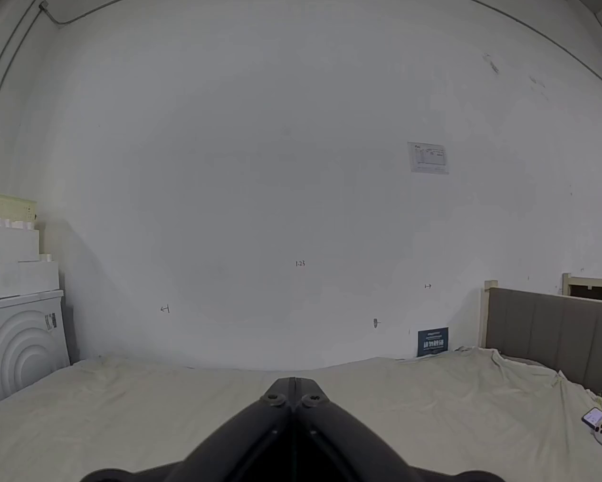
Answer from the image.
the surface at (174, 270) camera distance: 45.6 inches.
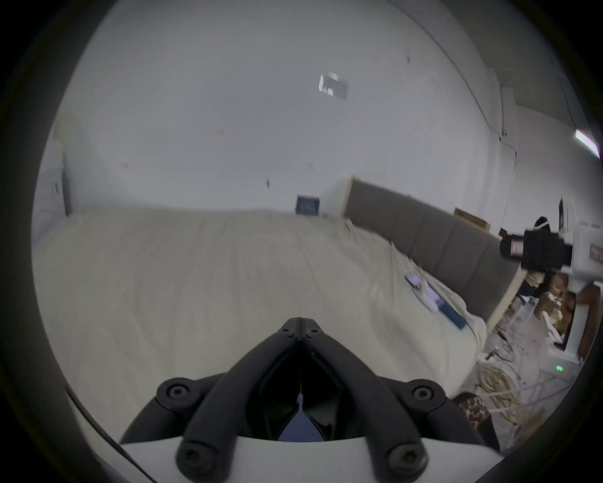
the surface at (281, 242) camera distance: 29.5 inches.
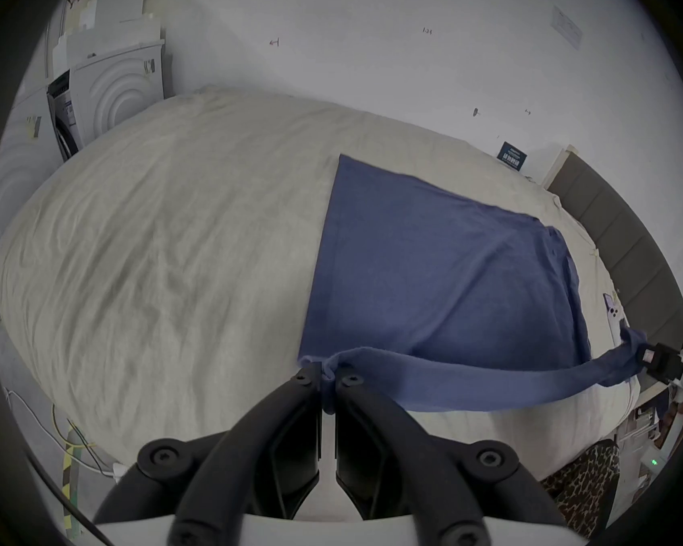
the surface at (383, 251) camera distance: 11.6 inches.
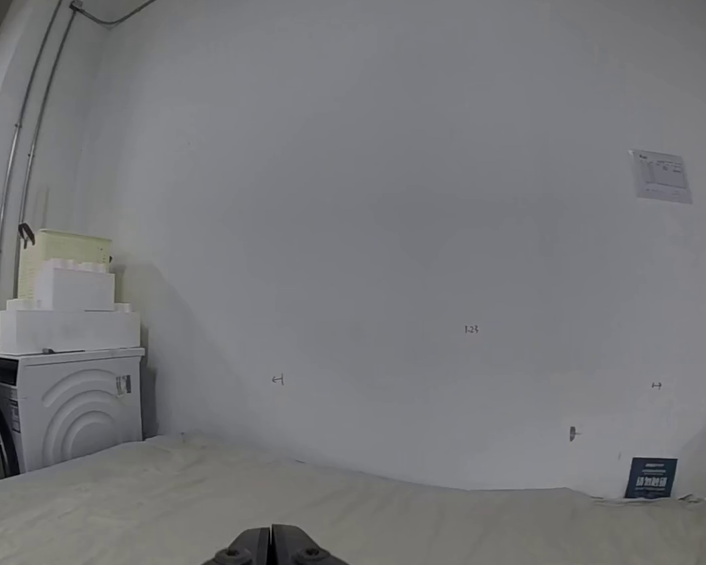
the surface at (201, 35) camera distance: 66.2 inches.
